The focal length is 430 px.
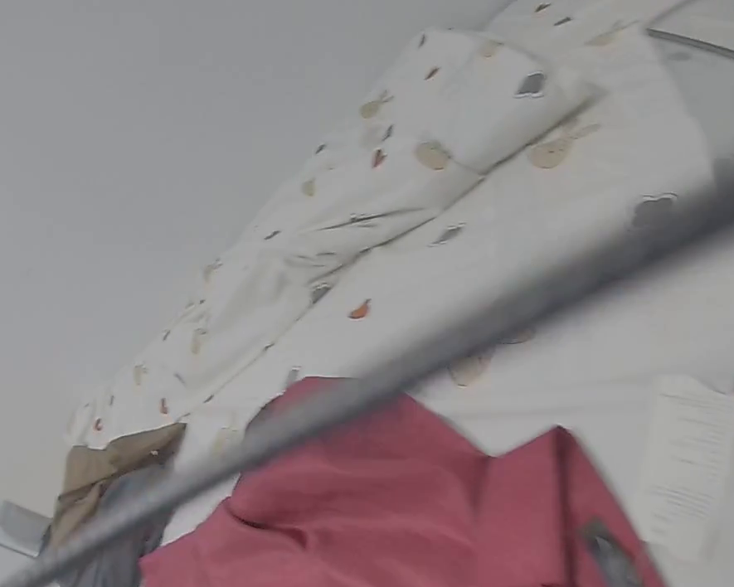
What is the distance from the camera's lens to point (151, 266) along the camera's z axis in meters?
1.194

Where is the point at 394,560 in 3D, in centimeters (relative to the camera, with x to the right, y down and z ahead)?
(1.9, 18.3, 25.9)

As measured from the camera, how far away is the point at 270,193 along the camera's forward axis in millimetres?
1141

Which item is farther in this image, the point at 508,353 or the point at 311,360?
the point at 311,360

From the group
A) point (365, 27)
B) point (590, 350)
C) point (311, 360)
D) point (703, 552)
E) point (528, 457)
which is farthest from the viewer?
point (365, 27)

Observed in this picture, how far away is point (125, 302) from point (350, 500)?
1189 millimetres

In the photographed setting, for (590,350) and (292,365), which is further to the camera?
(292,365)

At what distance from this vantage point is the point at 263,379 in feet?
2.132

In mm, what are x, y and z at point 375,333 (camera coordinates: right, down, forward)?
(9, 44, 486)

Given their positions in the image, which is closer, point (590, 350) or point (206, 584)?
point (590, 350)

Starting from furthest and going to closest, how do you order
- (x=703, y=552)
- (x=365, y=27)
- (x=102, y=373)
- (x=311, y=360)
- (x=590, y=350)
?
1. (x=102, y=373)
2. (x=365, y=27)
3. (x=311, y=360)
4. (x=590, y=350)
5. (x=703, y=552)

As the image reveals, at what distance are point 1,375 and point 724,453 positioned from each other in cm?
191.4

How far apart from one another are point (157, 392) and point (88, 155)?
651 mm

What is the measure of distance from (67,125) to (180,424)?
32.68 inches

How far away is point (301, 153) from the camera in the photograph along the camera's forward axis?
3.617 feet

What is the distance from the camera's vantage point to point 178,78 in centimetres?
98.8

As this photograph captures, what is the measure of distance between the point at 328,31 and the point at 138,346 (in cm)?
105.4

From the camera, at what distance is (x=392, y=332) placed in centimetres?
46.0

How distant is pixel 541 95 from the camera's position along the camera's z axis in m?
0.462

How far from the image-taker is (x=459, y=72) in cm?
63.7

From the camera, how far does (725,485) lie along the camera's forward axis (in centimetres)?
16.0

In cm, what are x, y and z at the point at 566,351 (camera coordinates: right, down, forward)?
(14.1, 3.5, 28.8)

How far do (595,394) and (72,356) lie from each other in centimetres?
156.0
